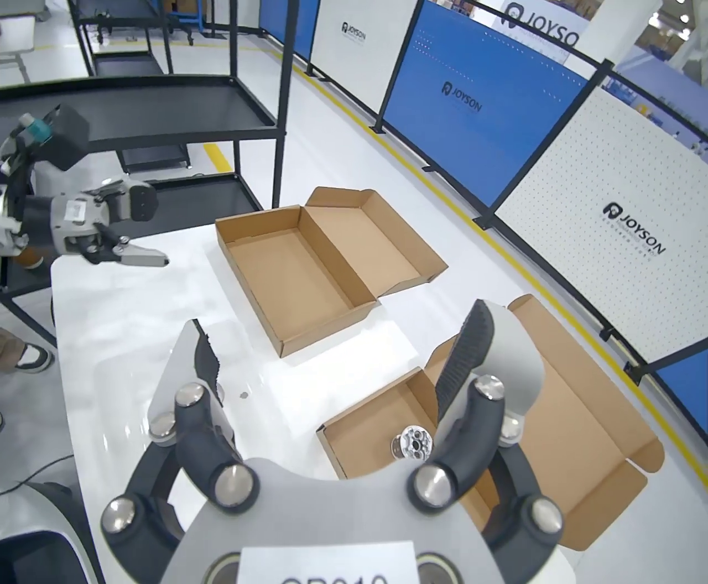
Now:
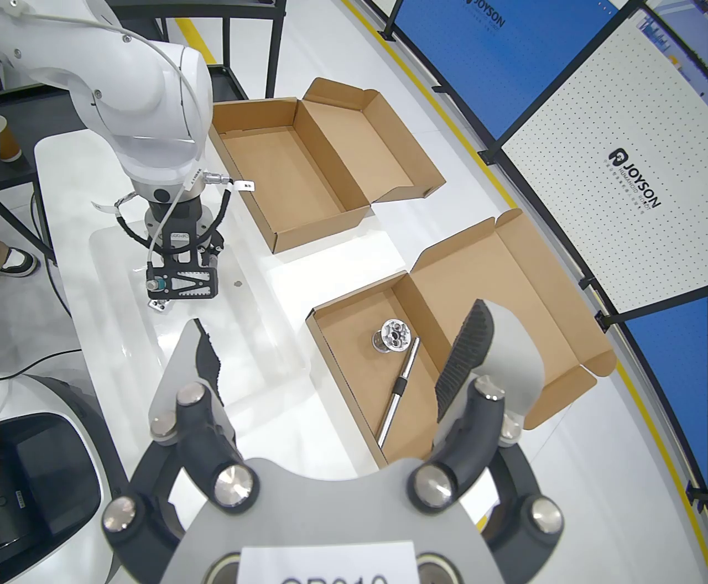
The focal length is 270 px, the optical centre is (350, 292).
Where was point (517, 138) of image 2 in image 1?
[509, 204]
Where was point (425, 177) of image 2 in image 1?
[428, 263]
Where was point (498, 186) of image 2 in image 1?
[498, 248]
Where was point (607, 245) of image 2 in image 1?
[622, 296]
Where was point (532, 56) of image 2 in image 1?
[510, 132]
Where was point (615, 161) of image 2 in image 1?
[610, 215]
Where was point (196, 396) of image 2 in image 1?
on the gripper
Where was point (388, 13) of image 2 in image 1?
[377, 111]
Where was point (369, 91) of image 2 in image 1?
[366, 191]
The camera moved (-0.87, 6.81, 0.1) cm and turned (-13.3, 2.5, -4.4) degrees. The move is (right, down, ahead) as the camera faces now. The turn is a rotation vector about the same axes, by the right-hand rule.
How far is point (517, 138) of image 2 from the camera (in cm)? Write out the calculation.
In image 1: (509, 204)
Lens distortion: too large to triangulate
Depth: about 145.0 cm
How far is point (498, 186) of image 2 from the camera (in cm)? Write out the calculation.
In image 1: (498, 248)
Lens distortion: small
Without the rotation = (498, 248) rotated by (13.3, -2.5, 4.4) degrees = (497, 194)
Parallax in y = 194 - 186 = 8 px, too small to triangulate
Depth: about 153.8 cm
